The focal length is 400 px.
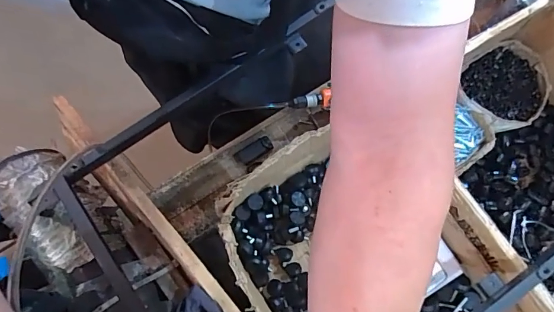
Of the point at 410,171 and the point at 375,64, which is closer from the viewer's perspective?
the point at 375,64

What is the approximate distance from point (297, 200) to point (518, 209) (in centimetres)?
39.5

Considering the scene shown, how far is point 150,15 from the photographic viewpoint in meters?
0.381

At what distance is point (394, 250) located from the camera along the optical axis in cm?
27.8

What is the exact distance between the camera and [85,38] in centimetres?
158.5

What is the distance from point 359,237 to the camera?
29.0 cm

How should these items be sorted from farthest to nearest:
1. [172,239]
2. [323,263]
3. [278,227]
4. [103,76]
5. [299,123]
[103,76], [299,123], [278,227], [172,239], [323,263]

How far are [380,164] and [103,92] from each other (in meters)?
1.447

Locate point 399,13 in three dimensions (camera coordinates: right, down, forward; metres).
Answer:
(0.070, -0.081, 0.236)

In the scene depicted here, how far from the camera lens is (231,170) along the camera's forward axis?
82.2 centimetres

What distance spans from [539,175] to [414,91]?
647mm

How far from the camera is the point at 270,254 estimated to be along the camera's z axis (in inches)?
28.26

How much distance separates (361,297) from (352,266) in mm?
22

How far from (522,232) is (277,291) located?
0.440 metres

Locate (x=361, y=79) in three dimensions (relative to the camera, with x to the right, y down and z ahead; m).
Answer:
(0.054, -0.049, 0.261)

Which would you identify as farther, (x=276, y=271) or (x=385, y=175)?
(x=276, y=271)

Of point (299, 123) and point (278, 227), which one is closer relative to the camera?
point (278, 227)

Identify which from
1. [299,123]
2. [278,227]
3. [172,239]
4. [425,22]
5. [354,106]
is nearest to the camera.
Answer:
[425,22]

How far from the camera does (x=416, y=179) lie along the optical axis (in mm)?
281

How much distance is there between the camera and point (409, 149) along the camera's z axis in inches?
11.00

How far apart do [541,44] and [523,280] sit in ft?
1.455

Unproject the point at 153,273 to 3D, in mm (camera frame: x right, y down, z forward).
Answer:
(-182, 173, 584)

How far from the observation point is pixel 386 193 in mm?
285
